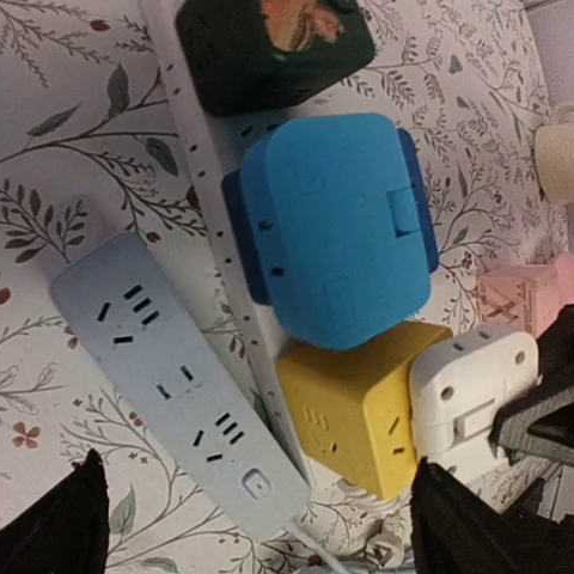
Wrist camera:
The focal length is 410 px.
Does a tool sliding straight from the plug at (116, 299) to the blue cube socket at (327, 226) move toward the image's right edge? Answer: Yes
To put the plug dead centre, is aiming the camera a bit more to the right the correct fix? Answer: No
